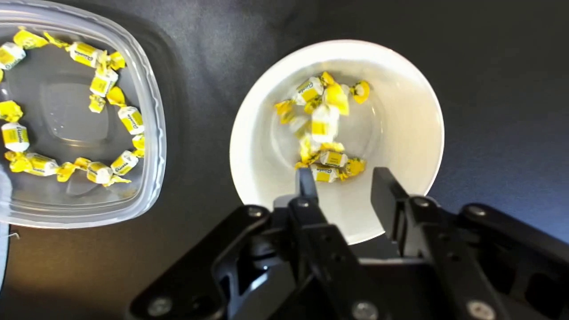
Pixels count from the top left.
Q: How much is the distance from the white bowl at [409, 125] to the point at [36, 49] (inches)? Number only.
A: 12.5
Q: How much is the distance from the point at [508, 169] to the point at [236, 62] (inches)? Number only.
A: 11.8
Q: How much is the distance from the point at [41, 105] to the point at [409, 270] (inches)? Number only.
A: 13.0
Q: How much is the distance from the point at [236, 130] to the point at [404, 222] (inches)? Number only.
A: 5.5
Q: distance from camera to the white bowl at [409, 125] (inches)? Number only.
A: 10.4
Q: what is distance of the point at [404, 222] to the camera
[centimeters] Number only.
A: 13.5
